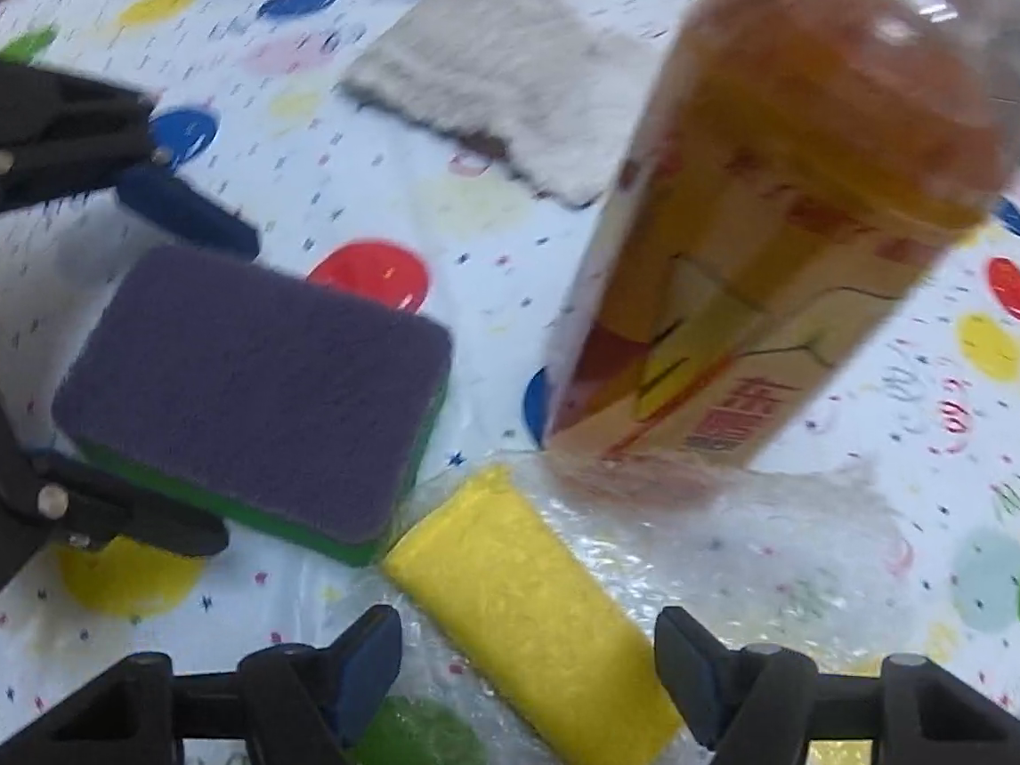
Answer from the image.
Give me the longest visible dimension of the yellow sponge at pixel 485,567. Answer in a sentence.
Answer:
A ruler laid along the yellow sponge at pixel 485,567 would read about 3 inches.
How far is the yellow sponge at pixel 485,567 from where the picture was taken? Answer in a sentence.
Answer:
From where the picture was taken, the yellow sponge at pixel 485,567 is about 6 inches away.
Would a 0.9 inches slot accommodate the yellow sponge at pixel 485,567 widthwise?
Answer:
no
